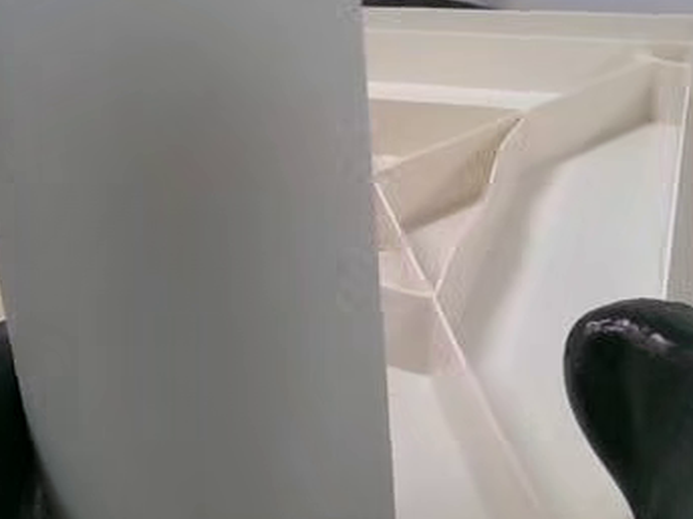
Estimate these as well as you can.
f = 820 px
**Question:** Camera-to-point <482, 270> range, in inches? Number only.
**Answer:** 10.9

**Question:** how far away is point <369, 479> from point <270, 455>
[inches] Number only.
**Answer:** 0.4

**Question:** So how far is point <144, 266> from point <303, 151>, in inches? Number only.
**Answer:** 0.6

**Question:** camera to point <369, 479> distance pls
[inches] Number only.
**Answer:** 3.0

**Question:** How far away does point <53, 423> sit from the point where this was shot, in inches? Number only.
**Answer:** 2.8

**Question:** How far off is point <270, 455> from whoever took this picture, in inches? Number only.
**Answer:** 2.8

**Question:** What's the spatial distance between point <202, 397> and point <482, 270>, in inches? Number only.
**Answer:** 8.5

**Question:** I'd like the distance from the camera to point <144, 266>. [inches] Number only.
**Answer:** 2.5

